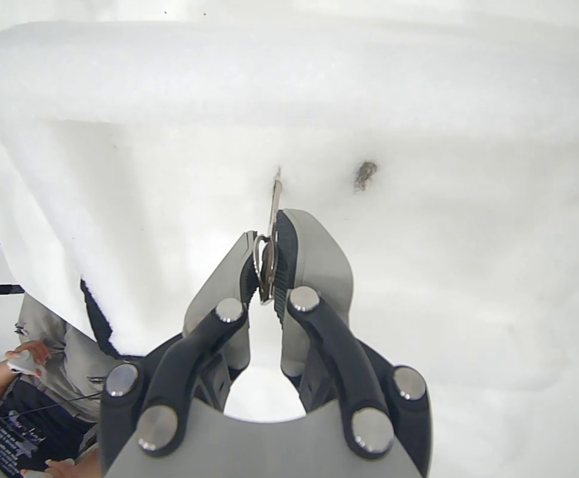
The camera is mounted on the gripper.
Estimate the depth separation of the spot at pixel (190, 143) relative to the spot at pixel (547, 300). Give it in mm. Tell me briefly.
50mm more distance.
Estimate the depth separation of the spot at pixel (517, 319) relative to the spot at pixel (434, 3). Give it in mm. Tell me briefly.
61mm more distance.
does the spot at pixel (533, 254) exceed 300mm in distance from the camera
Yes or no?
no
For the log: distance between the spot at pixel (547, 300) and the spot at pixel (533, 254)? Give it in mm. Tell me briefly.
Somewhere around 37mm.
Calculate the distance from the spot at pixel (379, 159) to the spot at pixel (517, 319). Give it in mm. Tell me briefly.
Best guess: 146mm.
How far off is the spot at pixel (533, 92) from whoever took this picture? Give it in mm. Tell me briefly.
It's roughly 128mm from the lens.
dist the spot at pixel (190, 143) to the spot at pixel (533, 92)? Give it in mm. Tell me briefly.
Close to 218mm.
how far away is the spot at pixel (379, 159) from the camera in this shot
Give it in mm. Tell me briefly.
Close to 169mm.
